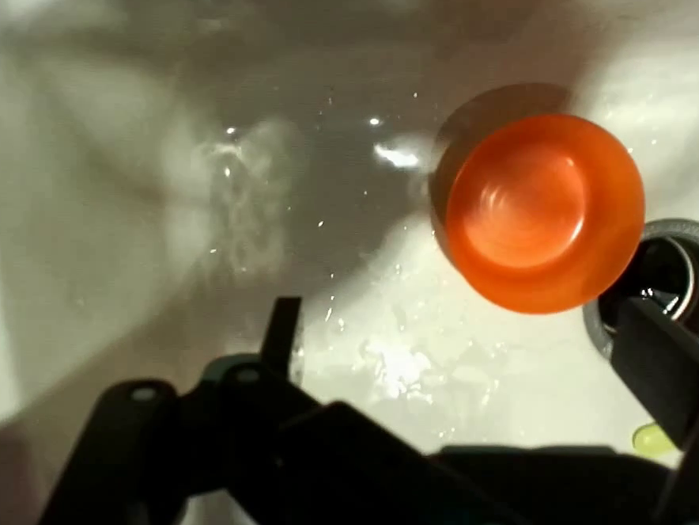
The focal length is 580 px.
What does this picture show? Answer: A dark gripper reaches into a wet, pale sink that holds an orange bowl beside the drain, with a small yellow-green object near the lower right.
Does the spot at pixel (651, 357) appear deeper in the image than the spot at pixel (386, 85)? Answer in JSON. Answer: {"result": false}
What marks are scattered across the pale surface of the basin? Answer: Shiny water droplets
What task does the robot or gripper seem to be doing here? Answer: Picking up dishes from a sink
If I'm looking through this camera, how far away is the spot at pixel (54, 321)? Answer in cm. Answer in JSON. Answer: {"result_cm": 26.3}
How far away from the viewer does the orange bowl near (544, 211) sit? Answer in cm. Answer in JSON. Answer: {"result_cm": 38.2}
